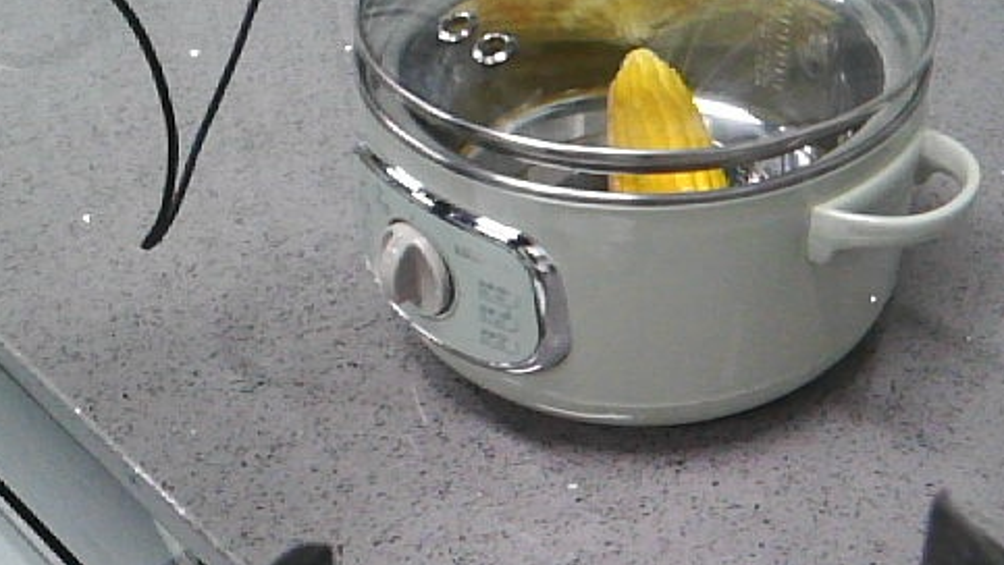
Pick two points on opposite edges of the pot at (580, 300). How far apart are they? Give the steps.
True size ≈ 22.7 cm
Edge pixels: (360, 194), (939, 134)
Size in pixels = √((939 − 360)² + (194 − 134)²) = 582 px
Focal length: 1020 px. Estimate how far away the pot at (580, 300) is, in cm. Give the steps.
Distance = focal length × true size ÷ size in pixels = 1020 × 22.7 ÷ 582 = 39.8 cm
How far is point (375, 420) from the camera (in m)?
0.453
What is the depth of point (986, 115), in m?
0.628
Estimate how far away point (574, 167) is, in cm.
34.9
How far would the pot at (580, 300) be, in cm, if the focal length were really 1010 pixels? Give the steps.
Distance = focal length × true size ÷ size in pixels = 1010 × 22.7 ÷ 582 = 39.4 cm
